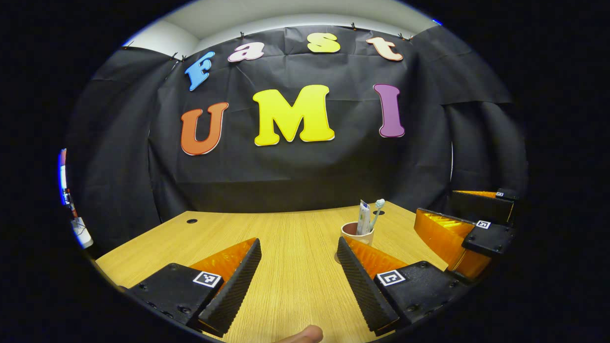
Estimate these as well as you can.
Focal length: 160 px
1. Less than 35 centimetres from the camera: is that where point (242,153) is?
No
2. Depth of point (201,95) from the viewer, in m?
0.614 metres
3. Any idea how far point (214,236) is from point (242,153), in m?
0.410 metres
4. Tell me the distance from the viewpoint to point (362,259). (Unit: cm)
9.4 centimetres
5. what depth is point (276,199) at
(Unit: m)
0.688 metres
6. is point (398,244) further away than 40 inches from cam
No
